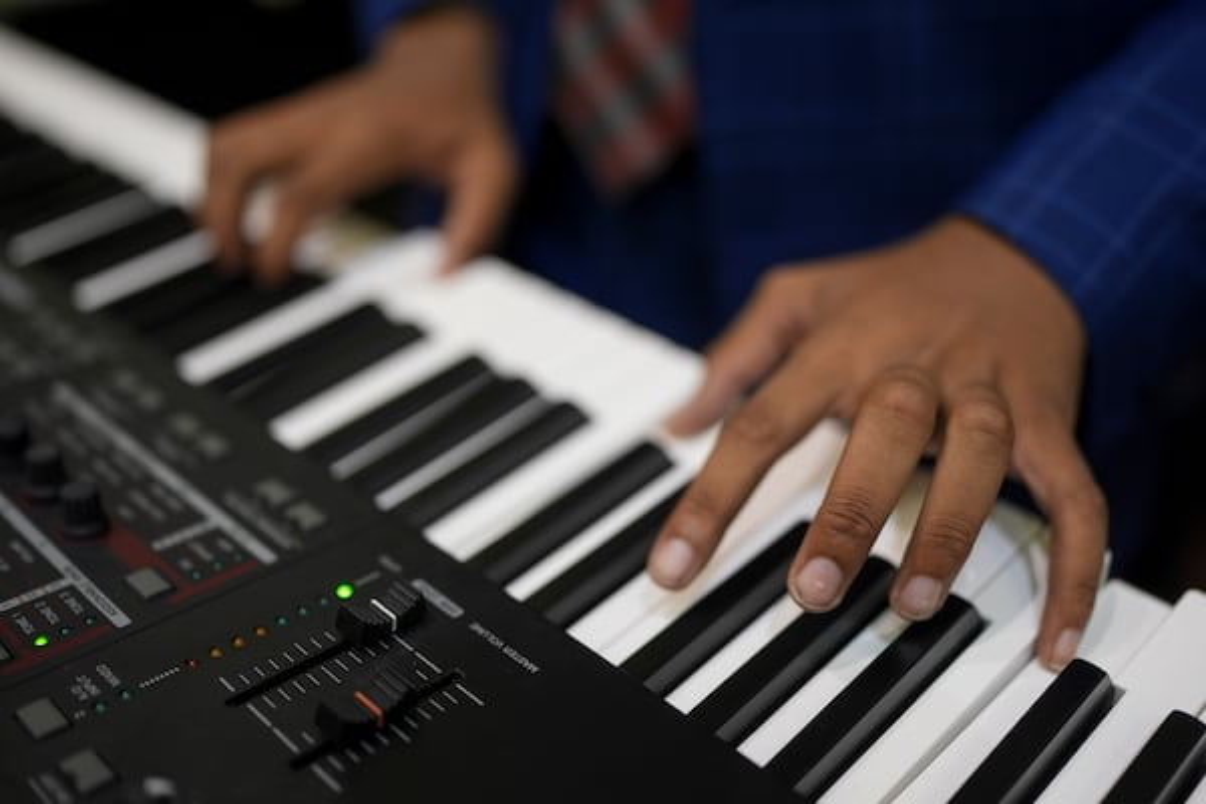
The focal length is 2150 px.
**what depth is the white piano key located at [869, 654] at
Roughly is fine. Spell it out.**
Sixty-five centimetres.

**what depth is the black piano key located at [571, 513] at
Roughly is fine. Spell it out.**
Seventy-one centimetres.

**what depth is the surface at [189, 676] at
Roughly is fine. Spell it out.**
Sixty-three centimetres.

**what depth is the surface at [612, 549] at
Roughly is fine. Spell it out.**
Sixty-nine centimetres.

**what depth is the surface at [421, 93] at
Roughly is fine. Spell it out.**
Ninety-six centimetres.

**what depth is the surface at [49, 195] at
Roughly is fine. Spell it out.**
Ninety-three centimetres.

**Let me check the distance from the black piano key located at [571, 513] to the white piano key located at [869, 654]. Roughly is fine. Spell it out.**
Twelve centimetres.

